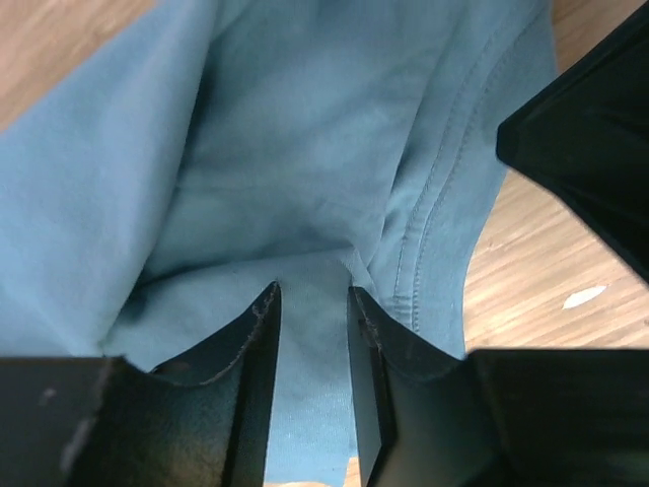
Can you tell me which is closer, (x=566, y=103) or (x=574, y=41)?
(x=566, y=103)

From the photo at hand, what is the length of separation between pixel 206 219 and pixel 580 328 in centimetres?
17.1

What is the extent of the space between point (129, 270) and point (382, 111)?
0.099 meters

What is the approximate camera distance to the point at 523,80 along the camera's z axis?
12.8 centimetres

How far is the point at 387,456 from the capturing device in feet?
0.238

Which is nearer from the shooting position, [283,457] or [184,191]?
[184,191]

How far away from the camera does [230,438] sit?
6.4 centimetres

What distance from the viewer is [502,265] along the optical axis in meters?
0.166

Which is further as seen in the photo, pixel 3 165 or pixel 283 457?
pixel 283 457

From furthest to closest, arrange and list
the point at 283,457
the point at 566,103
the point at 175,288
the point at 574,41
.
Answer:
the point at 283,457 > the point at 175,288 > the point at 574,41 > the point at 566,103

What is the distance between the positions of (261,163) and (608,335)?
0.175 m

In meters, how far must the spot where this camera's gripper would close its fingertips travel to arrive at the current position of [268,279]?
0.019

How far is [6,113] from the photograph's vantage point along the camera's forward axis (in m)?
0.141

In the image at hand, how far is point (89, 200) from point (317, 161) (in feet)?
0.255

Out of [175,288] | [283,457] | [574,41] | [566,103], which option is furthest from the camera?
[283,457]

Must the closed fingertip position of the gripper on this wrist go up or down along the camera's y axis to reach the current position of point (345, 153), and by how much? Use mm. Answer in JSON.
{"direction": "up", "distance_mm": 49}

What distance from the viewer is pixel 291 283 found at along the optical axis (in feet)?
0.493

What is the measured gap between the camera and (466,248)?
0.509 feet

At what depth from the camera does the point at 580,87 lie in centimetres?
9.1

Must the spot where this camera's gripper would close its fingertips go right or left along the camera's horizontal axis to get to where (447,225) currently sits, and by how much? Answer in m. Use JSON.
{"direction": "right", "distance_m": 0.050}

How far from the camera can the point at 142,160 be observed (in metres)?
0.122

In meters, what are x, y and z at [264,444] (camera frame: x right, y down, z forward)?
(-0.016, 0.052, 0.104)

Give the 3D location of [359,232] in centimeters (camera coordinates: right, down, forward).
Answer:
(1.3, -0.5, 14.8)

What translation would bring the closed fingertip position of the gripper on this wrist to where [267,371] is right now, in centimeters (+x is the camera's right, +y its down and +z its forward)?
(-1.3, 1.6, -4.1)

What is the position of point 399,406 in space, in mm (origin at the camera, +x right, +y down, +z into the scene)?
(12, 25, 63)

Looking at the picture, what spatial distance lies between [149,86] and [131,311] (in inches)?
3.32
